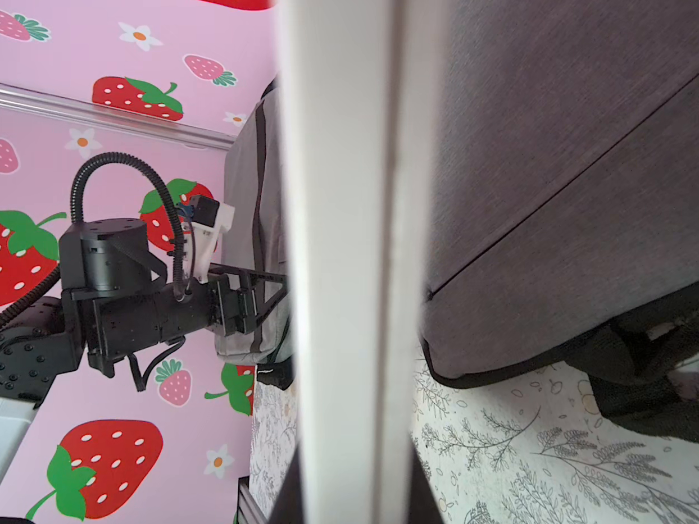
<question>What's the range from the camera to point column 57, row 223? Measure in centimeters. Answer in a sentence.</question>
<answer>The depth of point column 57, row 223 is 75.8 cm.</answer>
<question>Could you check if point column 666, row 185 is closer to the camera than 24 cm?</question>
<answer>yes</answer>
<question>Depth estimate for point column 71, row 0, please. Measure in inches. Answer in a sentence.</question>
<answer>In this image, the depth of point column 71, row 0 is roughly 20.3 in.</answer>
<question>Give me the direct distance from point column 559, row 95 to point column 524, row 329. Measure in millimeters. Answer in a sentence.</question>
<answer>A string stretched from point column 559, row 95 to point column 524, row 329 would measure 131 mm.</answer>
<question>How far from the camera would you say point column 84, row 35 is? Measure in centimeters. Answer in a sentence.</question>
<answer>The camera sees point column 84, row 35 at a depth of 58.1 cm.</answer>
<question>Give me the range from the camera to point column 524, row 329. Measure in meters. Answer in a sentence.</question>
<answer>The depth of point column 524, row 329 is 0.236 m.</answer>
